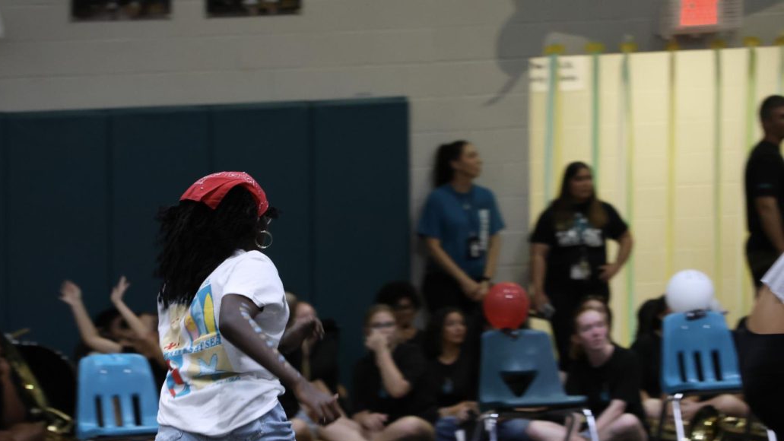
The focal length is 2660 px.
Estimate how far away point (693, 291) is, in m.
17.996
